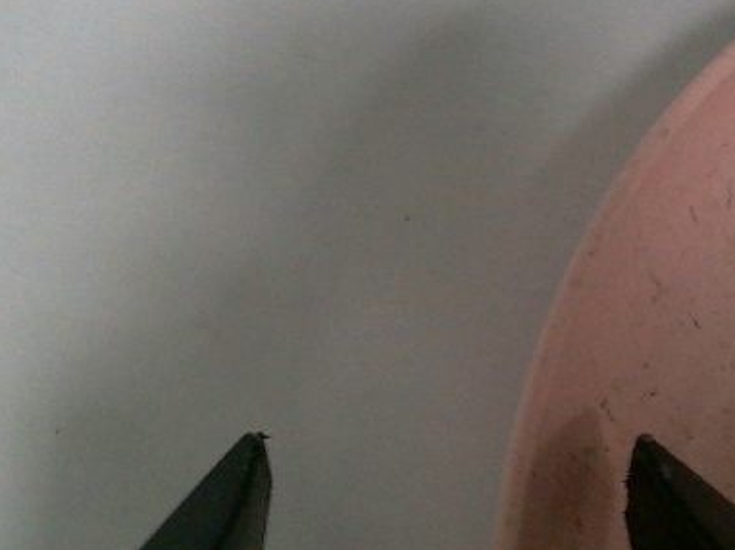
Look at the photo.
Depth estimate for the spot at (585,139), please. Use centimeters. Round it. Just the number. 14
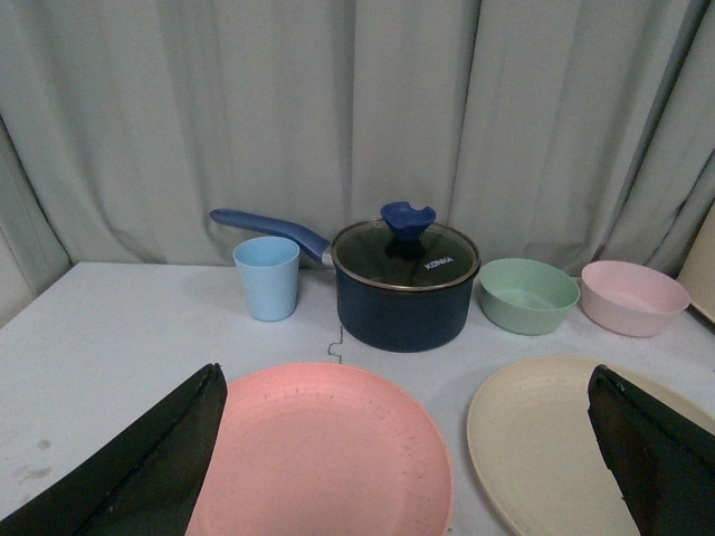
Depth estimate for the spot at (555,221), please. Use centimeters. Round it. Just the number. 60
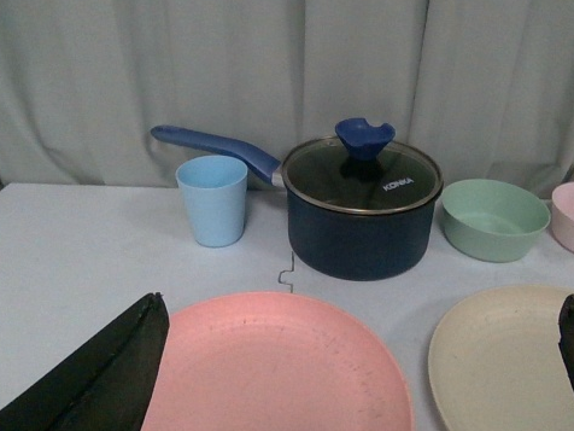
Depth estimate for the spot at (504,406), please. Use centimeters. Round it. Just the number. 37
